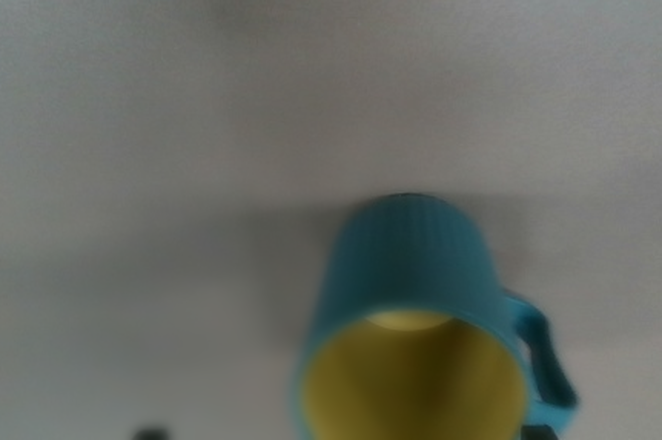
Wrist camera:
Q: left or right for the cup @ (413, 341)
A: right
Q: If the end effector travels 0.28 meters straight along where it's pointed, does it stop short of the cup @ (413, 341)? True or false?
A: false
